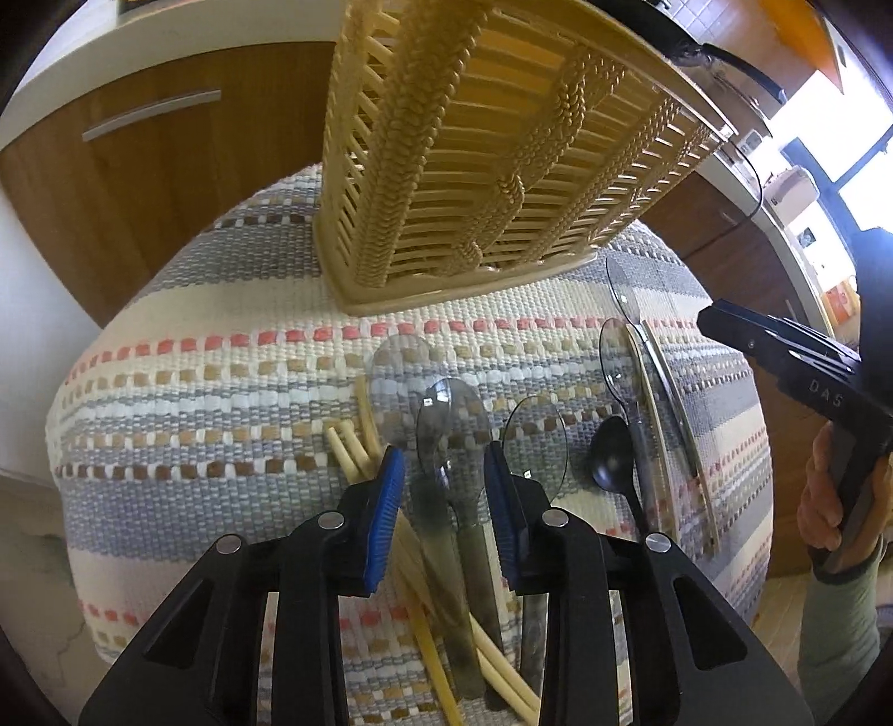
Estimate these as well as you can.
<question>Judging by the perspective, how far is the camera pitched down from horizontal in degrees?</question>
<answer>62 degrees</answer>
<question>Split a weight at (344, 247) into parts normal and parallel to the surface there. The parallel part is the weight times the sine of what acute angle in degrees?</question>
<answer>90 degrees</answer>
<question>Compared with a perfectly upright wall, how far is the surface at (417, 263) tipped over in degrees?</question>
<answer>1 degree</answer>
